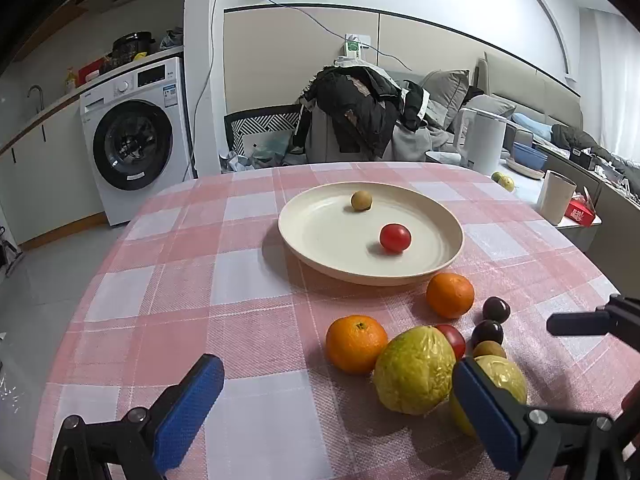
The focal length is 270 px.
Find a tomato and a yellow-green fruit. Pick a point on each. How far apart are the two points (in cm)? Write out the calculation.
Tomato: pixel (395, 236), depth ≈ 25.8 cm
Yellow-green fruit: pixel (412, 371), depth ≈ 12.6 cm
Offset across the image ≈ 8.8 cm
Depth offset = 25.8 - 12.6 = 13.2 cm
Straight-line distance = √(offset across the image² + depth offset²) = √(8.8² + 13.2²) = 15.9 cm
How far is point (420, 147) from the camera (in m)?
1.14
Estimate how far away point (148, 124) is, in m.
0.97
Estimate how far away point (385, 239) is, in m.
0.26
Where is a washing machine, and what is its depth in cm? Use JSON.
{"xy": [135, 124], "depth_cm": 97.8}
